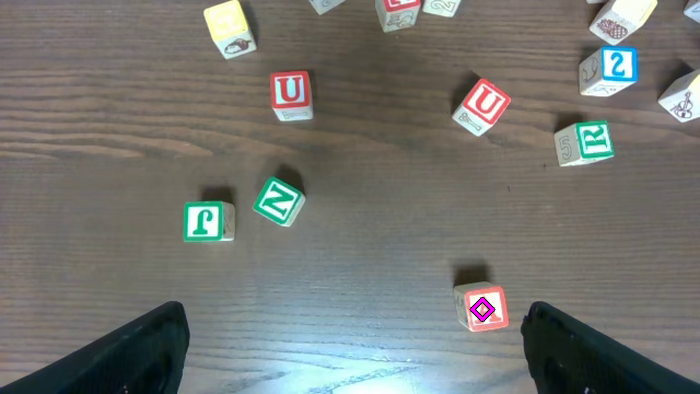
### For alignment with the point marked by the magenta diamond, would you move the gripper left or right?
right

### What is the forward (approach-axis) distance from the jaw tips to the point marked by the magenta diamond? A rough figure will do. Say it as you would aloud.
thirteen centimetres

